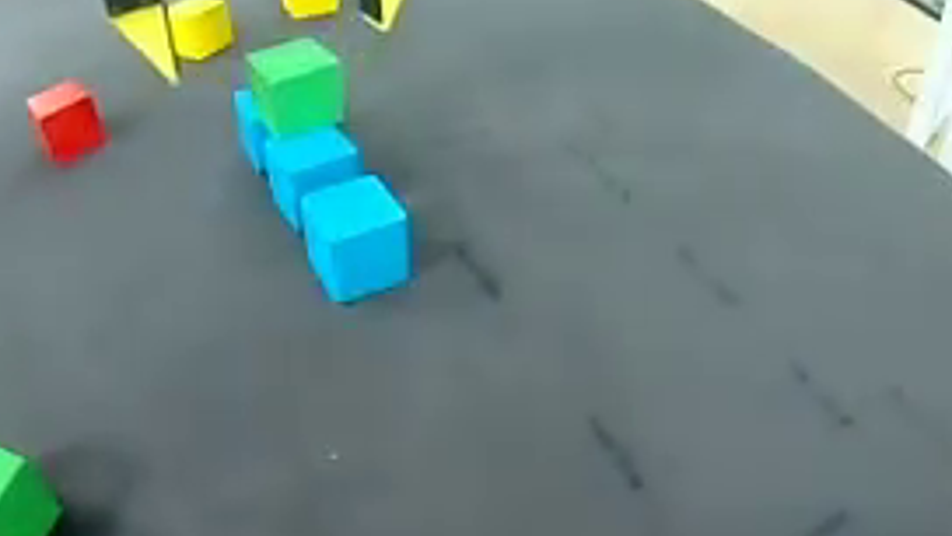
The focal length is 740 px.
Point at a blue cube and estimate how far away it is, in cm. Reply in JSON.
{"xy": [355, 225], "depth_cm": 25.1}
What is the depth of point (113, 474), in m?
0.225
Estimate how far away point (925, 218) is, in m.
0.289
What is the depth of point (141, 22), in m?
0.241
